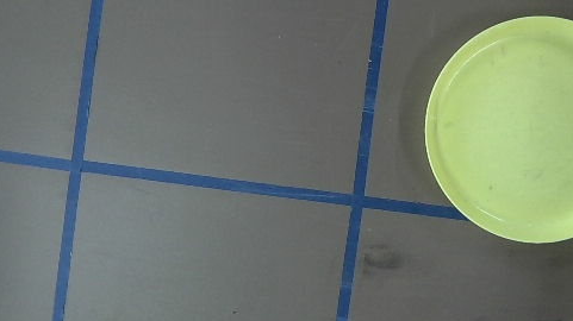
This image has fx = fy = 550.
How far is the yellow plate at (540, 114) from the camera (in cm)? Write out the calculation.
Physical span ≈ 18.5 cm
Opposite edges: (539, 17), (539, 241)
Span in pixels = 241 - 17 = 224 px
Distance from the camera = focal length · physical span / span in pixels = 550 · 18.5 / 224 = 45.4 cm
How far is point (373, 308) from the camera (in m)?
0.471
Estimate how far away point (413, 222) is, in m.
0.469
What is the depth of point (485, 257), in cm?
46.8
